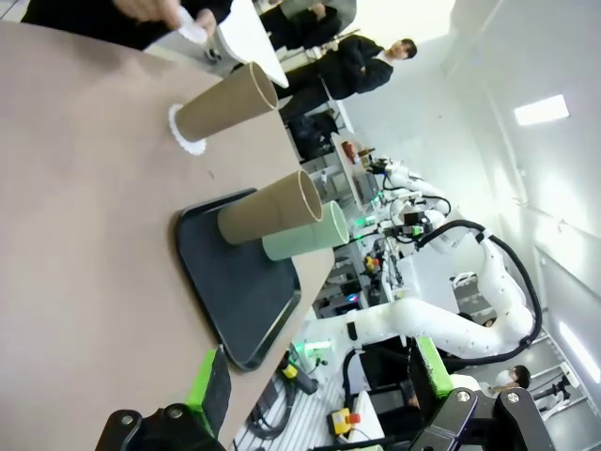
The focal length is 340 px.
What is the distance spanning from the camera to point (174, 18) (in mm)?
368

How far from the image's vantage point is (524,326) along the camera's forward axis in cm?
80.3

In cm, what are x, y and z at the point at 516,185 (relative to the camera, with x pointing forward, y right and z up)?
(359.8, 266.3, 55.9)

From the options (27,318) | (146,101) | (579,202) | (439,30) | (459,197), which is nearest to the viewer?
(27,318)

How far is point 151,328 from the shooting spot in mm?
355

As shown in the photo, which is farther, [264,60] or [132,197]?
[264,60]

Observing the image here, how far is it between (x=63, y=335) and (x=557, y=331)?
4605 millimetres

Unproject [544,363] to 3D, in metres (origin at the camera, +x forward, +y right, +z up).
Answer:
(3.063, 2.852, -1.541)

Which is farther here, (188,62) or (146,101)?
(188,62)

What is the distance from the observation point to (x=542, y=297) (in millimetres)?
3600

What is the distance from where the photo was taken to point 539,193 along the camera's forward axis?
3.029 metres

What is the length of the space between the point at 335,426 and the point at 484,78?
3980mm

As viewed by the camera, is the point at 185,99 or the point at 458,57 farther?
the point at 458,57

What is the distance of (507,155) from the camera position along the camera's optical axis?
3.577 meters

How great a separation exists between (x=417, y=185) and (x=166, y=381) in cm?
240.9

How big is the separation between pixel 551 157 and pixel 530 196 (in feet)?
2.784

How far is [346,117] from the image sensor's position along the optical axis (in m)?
3.445

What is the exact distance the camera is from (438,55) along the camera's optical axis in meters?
4.081

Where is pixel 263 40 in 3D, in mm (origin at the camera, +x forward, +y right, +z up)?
(1281, -154, 798)

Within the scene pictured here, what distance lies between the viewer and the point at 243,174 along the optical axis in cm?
70.7

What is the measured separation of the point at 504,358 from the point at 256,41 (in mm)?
1385

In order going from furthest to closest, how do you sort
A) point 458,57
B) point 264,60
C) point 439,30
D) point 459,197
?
1. point 459,197
2. point 458,57
3. point 439,30
4. point 264,60

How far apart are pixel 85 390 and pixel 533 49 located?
3325 mm
